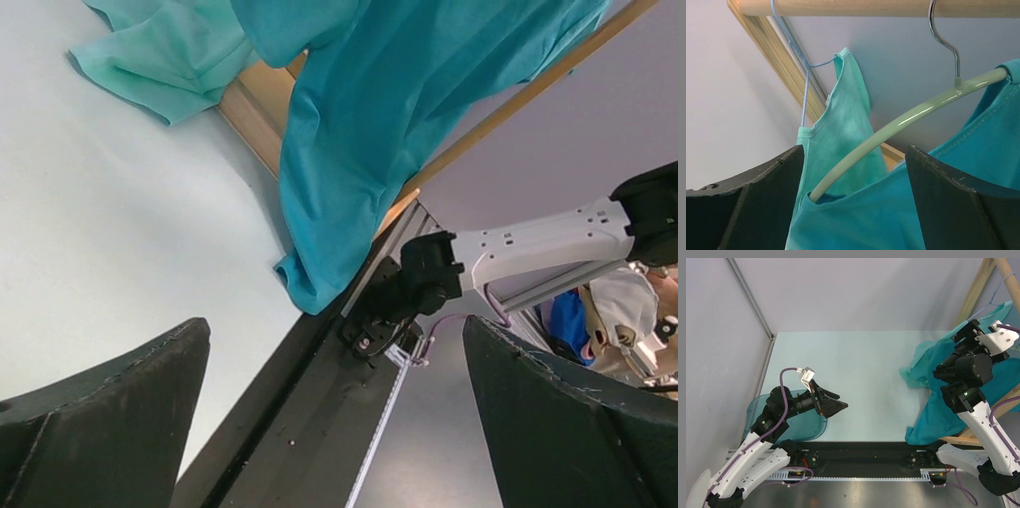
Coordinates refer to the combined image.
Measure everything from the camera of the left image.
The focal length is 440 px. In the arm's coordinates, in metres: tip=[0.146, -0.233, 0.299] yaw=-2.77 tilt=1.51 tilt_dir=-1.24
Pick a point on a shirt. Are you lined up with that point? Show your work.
Shirt: pixel (393, 112)
Spot straight below the gripper: (98, 470)
Offset right in the image: about 0.173 m
Offset up in the image: about 0.398 m
Image right, in the arm's axes = (cos(yaw), sin(yaw)) = (cos(-2.77), sin(-2.77)) = (-0.932, -0.363)
Image up, in the arm's axes = (-sin(yaw), cos(yaw)) = (0.363, -0.932)
Move = offset right * image right + offset up * image up = 0.173 * (-0.932, -0.363) + 0.398 * (0.363, -0.932) = (-0.017, -0.434) m
New position = tip + move = (0.146, -0.233) + (-0.017, -0.434) = (0.129, -0.667) m
Distance to move = sqrt((-0.017)^2 + (-0.434)^2) = 0.434 m
Lined up (within 0.02 m)? 0.434 >= 0.02, so no
